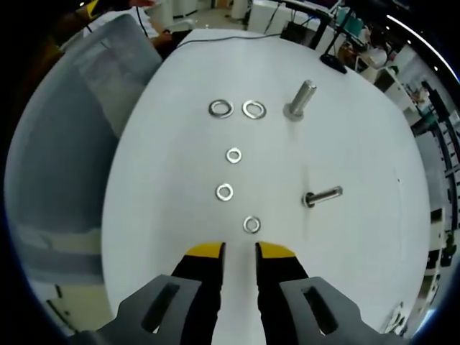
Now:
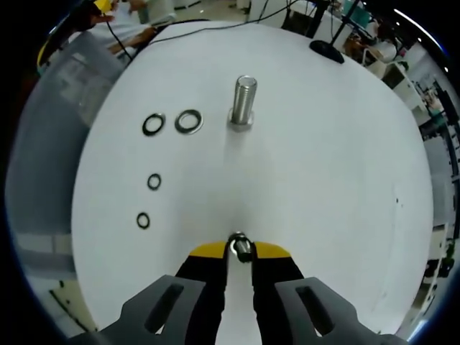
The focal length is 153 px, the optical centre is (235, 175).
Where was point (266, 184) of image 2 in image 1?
[317, 159]
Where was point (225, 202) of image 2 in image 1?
[295, 171]
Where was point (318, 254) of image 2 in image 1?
[356, 212]
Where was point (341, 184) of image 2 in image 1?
[359, 162]
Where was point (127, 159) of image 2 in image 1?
[195, 137]
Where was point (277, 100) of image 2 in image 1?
[309, 101]
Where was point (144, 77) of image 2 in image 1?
[191, 71]
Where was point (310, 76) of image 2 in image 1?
[325, 84]
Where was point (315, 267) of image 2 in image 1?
[356, 222]
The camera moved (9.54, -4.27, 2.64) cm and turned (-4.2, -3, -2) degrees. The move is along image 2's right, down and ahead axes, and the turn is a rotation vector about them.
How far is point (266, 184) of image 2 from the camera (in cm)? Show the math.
Same point in image 1: (317, 159)
Lens distortion: too large to triangulate
Depth ~ 15.9 cm
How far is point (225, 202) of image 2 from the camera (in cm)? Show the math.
Same point in image 1: (295, 171)
Lens distortion: small
With the camera's turn undone = (295, 171) rotated by (4.2, 3, 2) degrees = (305, 162)
Disparity in x = 305 - 225 = 80 px
Pixels from centre = 305 - 235 = 70 px
Depth = (focal length * move right - pixels from centre * move ahead) / disparity = (153 * 9.54 - 70 * 2.64) / 80 = (1459.62 - 184.8) / 80 = 1274.82 / 80 = 15.9 cm
